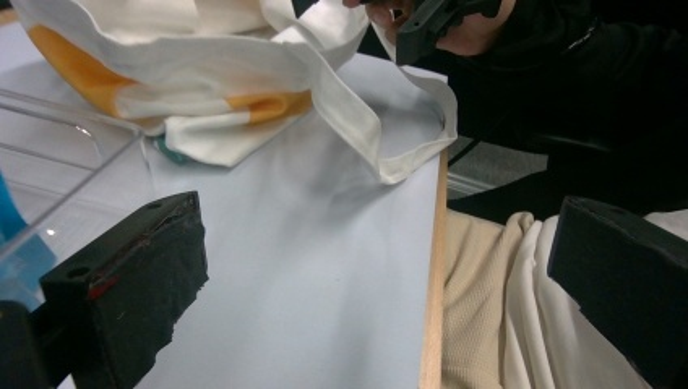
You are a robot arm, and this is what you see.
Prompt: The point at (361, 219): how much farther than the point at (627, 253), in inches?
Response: 8.1

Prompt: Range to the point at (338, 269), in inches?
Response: 9.2

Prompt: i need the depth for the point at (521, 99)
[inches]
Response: 14.2

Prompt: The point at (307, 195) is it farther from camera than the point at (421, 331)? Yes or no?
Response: Yes

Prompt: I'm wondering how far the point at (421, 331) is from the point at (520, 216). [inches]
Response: 8.6

